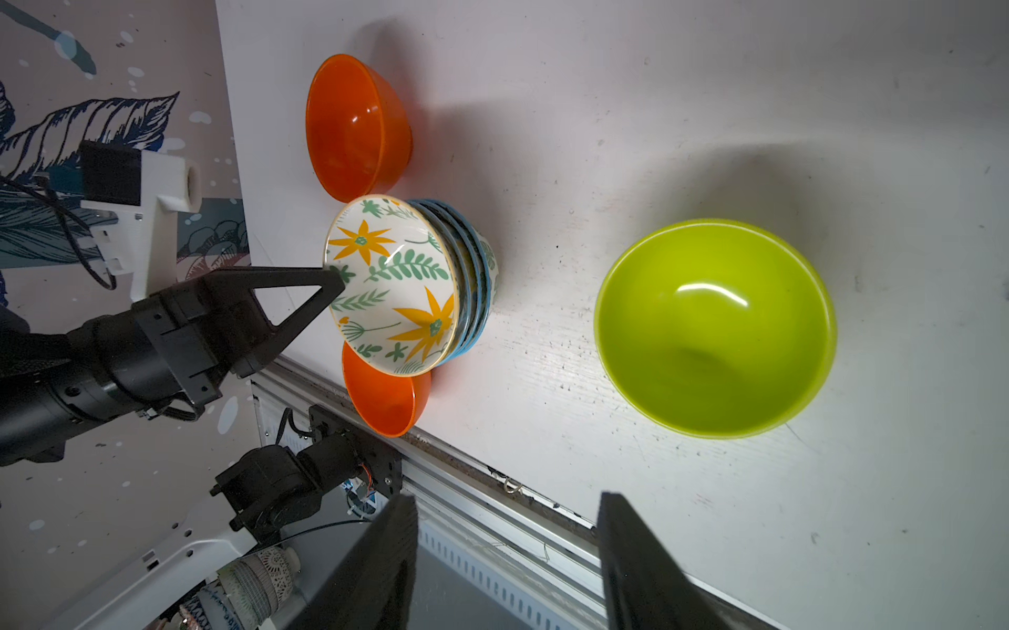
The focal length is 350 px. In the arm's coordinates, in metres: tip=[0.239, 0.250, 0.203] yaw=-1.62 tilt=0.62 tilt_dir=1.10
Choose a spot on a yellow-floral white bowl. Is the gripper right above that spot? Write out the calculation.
Yellow-floral white bowl: pixel (394, 311)
Going straight down, the gripper lands at: (645, 347)
Error right in the picture ≈ -0.187 m
Error up in the picture ≈ 0.007 m
Picture right, in the arm's axes = (cos(yaw), sin(yaw)) = (cos(-1.62), sin(-1.62)) = (-0.049, -0.999)
Picture up, in the arm's axes = (-sin(yaw), cos(yaw)) = (0.999, -0.049)
Move = error right × picture right + error up × picture up = -0.187 × (-0.049, -0.999) + 0.007 × (0.999, -0.049) = (0.016, 0.186) m
Target = tip + move = (0.239, 0.250) + (0.016, 0.186) = (0.255, 0.436) m
Length of the move = √(0.016² + 0.186²) = 0.187 m
Lined up (within 0.02 m)? 0.187 ≥ 0.02, so no
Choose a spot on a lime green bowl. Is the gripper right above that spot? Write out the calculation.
Lime green bowl: pixel (716, 324)
Going straight down, the gripper lands at: (645, 347)
Error right in the picture ≈ 0.036 m
Error up in the picture ≈ 0.015 m
Picture right, in the arm's axes = (cos(yaw), sin(yaw)) = (cos(-1.62), sin(-1.62)) = (-0.049, -0.999)
Picture up, in the arm's axes = (-sin(yaw), cos(yaw)) = (0.999, -0.049)
Move = error right × picture right + error up × picture up = 0.036 × (-0.049, -0.999) + 0.015 × (0.999, -0.049) = (0.013, -0.037) m
Target = tip + move = (0.239, 0.250) + (0.013, -0.037) = (0.252, 0.213) m
Length of the move = √(0.013² + (-0.037)²) = 0.039 m
Lined up (within 0.02 m)? 0.039 ≥ 0.02, so no
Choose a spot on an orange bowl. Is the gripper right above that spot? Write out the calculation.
Orange bowl: pixel (359, 134)
Going straight down, the gripper lands at: (645, 347)
Error right in the picture ≈ -0.279 m
Error up in the picture ≈ 0.151 m
Picture right, in the arm's axes = (cos(yaw), sin(yaw)) = (cos(-1.62), sin(-1.62)) = (-0.049, -0.999)
Picture up, in the arm's axes = (-sin(yaw), cos(yaw)) = (0.999, -0.049)
Move = error right × picture right + error up × picture up = -0.279 × (-0.049, -0.999) + 0.151 × (0.999, -0.049) = (0.165, 0.271) m
Target = tip + move = (0.239, 0.250) + (0.165, 0.271) = (0.404, 0.521) m
Length of the move = √(0.165² + 0.271²) = 0.317 m
Lined up (within 0.02 m)? 0.317 ≥ 0.02, so no
